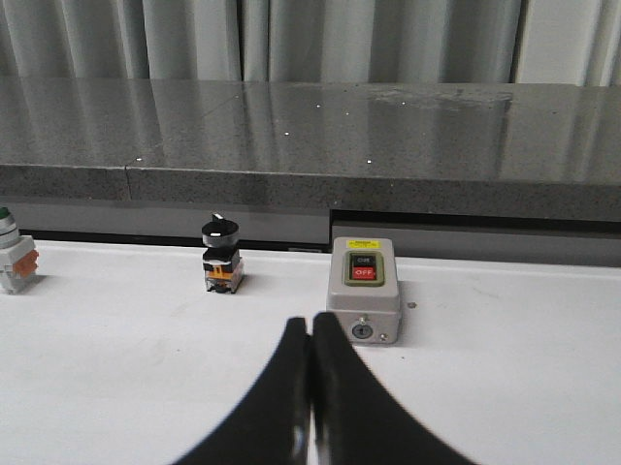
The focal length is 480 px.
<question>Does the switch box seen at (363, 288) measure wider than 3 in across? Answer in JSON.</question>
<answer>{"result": false}</answer>
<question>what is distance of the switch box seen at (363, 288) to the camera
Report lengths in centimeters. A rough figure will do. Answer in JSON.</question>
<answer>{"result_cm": 39}</answer>
